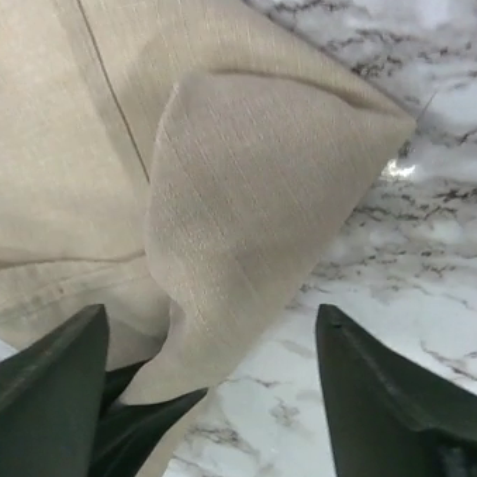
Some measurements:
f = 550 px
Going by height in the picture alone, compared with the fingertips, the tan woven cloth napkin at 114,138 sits higher.
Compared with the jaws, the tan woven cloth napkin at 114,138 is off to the left.
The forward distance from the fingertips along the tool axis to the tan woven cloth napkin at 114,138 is 9.3cm.
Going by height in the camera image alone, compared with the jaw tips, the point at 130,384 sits lower.
